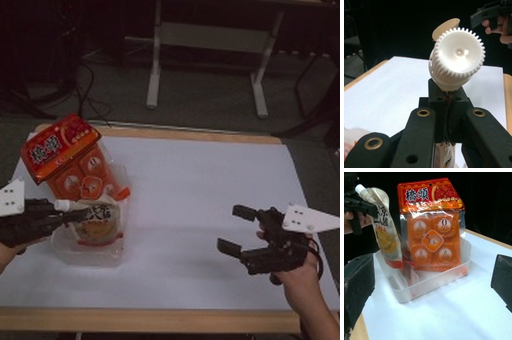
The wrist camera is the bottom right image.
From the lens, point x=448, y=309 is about 0.343 m away.
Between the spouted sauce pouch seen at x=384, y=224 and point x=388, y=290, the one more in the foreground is the spouted sauce pouch seen at x=384, y=224.
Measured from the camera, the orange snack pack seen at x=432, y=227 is 0.424 m away.
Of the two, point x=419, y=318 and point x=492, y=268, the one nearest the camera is point x=419, y=318.
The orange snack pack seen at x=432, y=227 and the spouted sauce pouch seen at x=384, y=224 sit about 0.171 m from each other.
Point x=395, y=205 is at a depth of 1.247 m.
